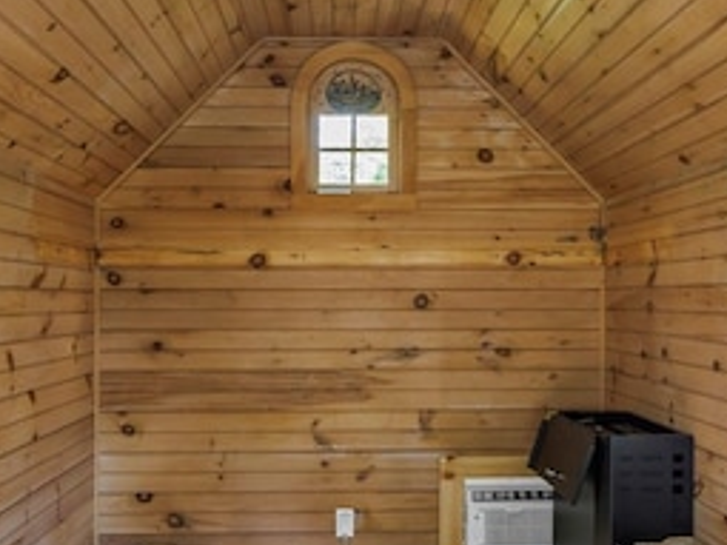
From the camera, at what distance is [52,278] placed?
3741 millimetres

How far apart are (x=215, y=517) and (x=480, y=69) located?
112 inches

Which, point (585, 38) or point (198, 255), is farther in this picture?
point (198, 255)

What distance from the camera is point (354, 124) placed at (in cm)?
441

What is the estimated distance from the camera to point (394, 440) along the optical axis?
4.30 meters

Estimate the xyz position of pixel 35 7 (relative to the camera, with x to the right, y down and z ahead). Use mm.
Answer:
(-962, -768, 2411)

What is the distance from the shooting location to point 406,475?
4295mm

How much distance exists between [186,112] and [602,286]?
8.17 ft

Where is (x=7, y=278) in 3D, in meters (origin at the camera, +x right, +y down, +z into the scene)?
(-1.45, 0.04, 3.22)

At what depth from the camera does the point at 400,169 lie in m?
4.37

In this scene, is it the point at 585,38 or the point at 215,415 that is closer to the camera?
the point at 585,38

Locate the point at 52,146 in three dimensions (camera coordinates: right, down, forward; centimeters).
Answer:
(-131, -51, 340)

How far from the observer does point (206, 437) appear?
14.1ft

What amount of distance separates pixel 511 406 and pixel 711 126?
196 cm

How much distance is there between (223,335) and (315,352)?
51 cm

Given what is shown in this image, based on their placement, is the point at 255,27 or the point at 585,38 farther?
the point at 255,27

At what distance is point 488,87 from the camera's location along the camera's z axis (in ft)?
14.4

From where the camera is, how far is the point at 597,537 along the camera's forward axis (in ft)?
10.8

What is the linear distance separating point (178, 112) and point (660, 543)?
3.15m

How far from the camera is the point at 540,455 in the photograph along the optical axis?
3.83 m

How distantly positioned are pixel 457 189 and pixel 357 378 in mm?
1184
